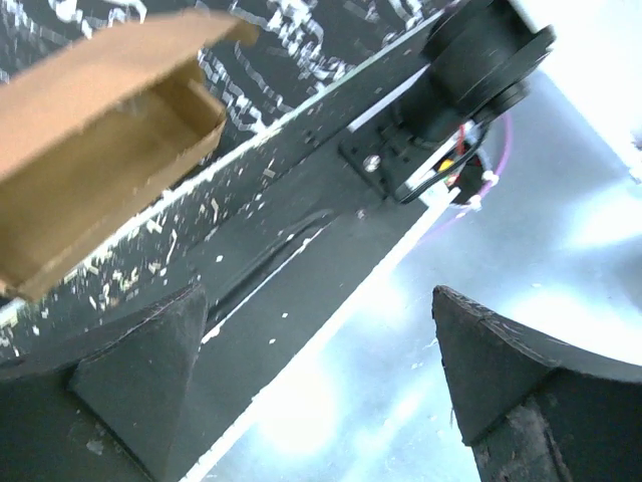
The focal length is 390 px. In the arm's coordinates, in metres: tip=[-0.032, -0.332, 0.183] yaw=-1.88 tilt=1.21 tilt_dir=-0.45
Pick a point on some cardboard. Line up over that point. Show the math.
Cardboard: at (81, 112)
Going straight down, the gripper lands at: (242, 333)
Gap right in the image ~ -0.099 m
Gap up in the image ~ 0.077 m
Image right, in the arm's axes = (cos(yaw), sin(yaw)) = (cos(-1.88), sin(-1.88)) = (-0.304, -0.953)
Image up, in the arm's axes = (-sin(yaw), cos(yaw)) = (0.953, -0.304)
Move = gap right * image right + gap up * image up = -0.099 * (-0.304, -0.953) + 0.077 * (0.953, -0.304) = (0.103, 0.071) m
New position = tip + move = (-0.032, -0.332) + (0.103, 0.071) = (0.071, -0.261) m
Length of the move = sqrt(0.103**2 + 0.071**2) = 0.125 m
Lined up before the move (within 0.02 m)? 0.125 >= 0.02, so no
